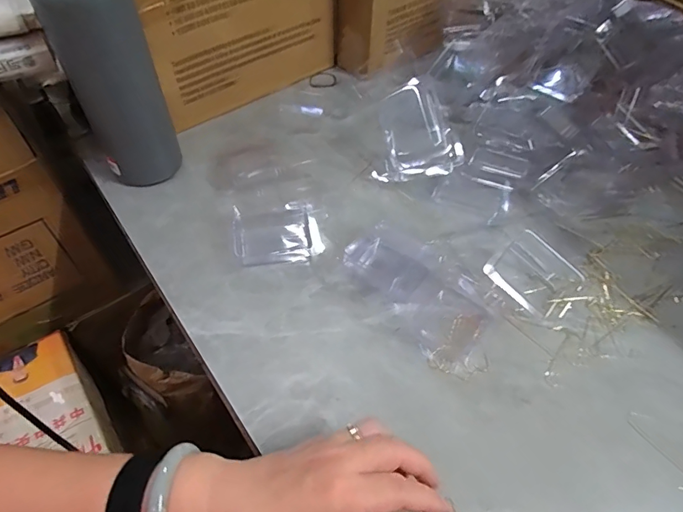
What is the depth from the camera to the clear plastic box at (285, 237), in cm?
47.2
